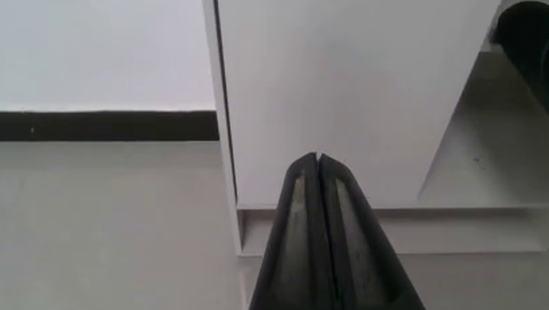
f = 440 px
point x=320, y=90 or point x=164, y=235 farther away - Point x=164, y=235.
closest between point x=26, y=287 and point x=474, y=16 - Point x=474, y=16.
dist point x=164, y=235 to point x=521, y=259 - 50.0 centimetres.
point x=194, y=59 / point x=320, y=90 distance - 27.5 centimetres.
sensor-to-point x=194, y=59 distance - 59.4 centimetres.
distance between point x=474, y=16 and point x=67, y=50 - 49.1 centimetres.
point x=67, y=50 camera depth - 58.1 centimetres.
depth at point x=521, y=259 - 59.7 centimetres.
